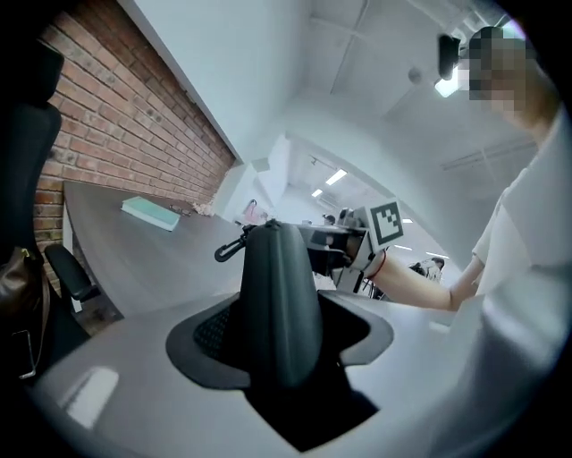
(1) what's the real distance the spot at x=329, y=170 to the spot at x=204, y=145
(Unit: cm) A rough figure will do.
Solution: Looks like 385 centimeters.
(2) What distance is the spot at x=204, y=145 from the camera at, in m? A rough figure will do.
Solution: Roughly 0.94 meters.
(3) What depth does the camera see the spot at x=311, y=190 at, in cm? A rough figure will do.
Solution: About 604 centimeters from the camera.
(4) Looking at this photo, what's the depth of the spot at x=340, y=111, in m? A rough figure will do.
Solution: It's about 1.59 meters away.
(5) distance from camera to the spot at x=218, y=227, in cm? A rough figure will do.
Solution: The camera is 94 centimeters from the spot at x=218, y=227.
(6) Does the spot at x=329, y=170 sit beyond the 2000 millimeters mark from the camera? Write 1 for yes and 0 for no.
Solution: 1
